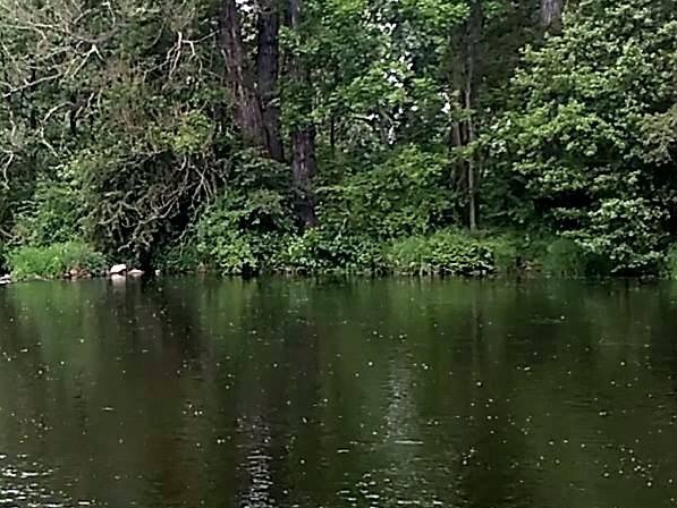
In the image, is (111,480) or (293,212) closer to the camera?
(111,480)

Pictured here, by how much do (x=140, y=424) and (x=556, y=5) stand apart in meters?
19.1

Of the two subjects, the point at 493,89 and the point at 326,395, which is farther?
the point at 493,89

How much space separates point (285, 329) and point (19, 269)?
12227 millimetres

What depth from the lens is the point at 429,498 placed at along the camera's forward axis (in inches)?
286

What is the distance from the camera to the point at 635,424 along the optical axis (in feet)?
30.9

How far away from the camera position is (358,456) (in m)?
8.36

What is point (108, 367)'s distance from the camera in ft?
41.1

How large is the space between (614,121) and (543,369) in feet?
42.4

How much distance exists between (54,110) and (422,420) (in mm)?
19305

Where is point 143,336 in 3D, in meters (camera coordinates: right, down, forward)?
(-2.01, 0.85, 15.43)

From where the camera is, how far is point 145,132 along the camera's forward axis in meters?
27.0

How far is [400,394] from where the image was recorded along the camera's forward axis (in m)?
10.8

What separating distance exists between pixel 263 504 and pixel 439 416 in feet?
9.21

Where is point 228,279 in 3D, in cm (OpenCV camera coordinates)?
(-183, 42, 2507)

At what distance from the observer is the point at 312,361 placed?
12.8 m

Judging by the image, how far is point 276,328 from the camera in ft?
52.1

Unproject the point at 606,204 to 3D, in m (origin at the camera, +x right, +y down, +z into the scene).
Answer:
(3.96, -0.73, 23.88)

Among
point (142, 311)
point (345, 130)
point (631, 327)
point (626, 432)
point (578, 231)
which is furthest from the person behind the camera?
point (345, 130)

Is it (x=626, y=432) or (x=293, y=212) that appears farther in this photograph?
(x=293, y=212)

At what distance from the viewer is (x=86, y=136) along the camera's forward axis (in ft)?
91.2

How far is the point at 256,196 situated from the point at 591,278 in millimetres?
6672

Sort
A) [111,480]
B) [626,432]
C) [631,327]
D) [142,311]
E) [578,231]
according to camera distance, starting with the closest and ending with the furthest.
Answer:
1. [111,480]
2. [626,432]
3. [631,327]
4. [142,311]
5. [578,231]
